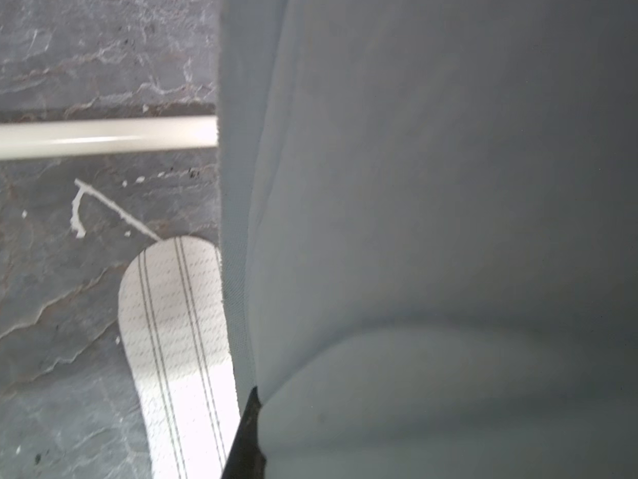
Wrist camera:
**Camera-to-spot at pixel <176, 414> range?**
approximately 0.152 m

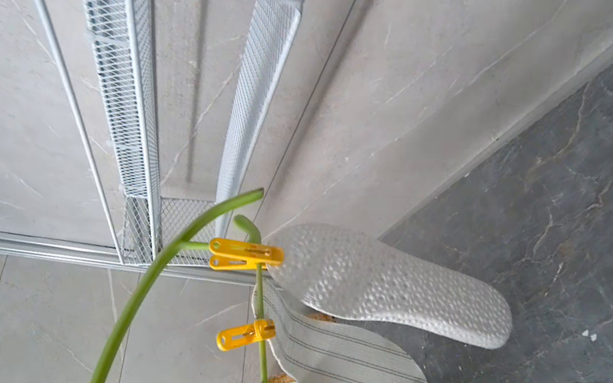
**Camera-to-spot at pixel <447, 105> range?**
approximately 0.438 m

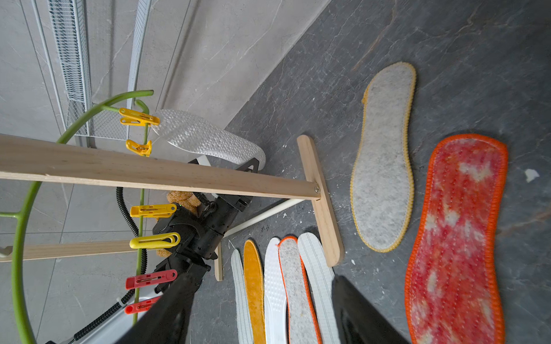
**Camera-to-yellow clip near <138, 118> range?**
approximately 0.306 m

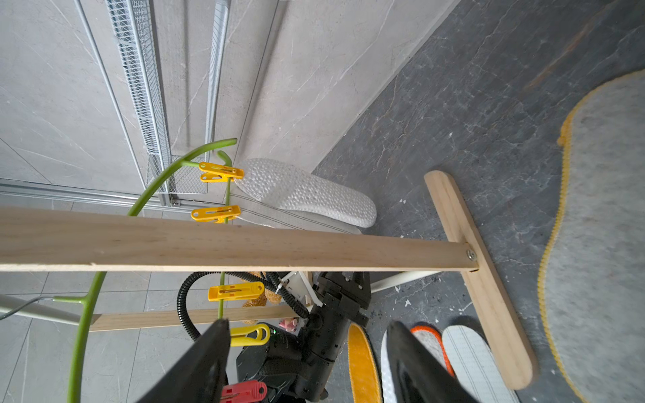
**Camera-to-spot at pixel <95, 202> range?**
approximately 0.754 m

